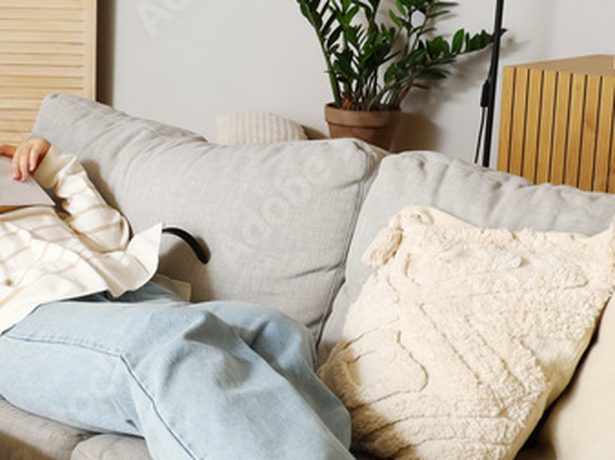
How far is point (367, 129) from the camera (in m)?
3.498
